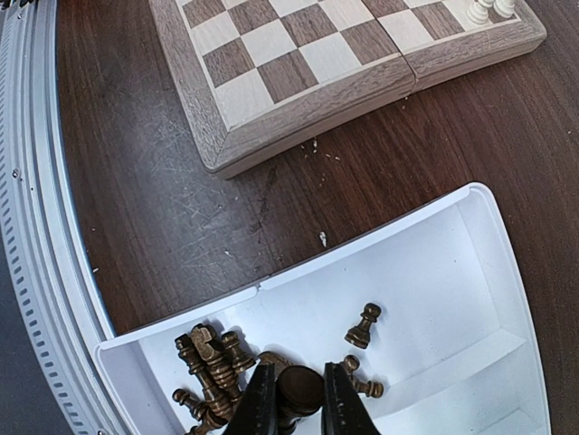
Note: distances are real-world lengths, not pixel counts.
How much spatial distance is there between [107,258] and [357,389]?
207 mm

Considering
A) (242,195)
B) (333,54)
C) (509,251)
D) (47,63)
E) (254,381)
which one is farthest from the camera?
(47,63)

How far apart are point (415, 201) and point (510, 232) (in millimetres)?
76

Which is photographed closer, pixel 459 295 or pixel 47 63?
pixel 459 295

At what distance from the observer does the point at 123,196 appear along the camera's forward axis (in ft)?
0.70

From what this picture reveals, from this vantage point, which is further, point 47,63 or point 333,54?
point 47,63

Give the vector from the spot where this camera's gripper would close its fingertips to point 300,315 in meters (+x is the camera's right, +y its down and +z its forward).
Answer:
(0.003, 0.009, 0.096)

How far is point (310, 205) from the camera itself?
7.71 inches

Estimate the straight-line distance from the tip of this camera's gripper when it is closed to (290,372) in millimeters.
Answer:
12

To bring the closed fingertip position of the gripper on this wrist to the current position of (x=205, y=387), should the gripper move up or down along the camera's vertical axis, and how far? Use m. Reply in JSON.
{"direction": "down", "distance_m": 0.061}

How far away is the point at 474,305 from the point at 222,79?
224mm

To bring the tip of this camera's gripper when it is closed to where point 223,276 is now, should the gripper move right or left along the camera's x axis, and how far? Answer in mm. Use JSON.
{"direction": "left", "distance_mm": 49}

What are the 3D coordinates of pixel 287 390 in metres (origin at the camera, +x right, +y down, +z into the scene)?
(-0.002, 0.051, 0.080)

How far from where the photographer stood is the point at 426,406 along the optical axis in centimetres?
17.3

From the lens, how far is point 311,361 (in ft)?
0.60

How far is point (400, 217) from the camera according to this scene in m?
0.18

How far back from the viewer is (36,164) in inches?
9.06

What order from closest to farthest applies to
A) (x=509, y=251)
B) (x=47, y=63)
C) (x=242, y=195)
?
1. (x=509, y=251)
2. (x=242, y=195)
3. (x=47, y=63)

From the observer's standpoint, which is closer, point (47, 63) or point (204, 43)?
point (204, 43)

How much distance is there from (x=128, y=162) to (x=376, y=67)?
19.3cm

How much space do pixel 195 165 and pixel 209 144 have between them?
3.3 cm

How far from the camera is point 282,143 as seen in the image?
0.612ft

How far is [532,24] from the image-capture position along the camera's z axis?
159 mm

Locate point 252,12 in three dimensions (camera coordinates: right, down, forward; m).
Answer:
(-0.029, -0.144, 0.185)

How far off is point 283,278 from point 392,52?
0.15 m

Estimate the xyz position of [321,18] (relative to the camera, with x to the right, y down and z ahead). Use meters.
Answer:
(0.019, -0.132, 0.178)

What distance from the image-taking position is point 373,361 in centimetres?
18.0
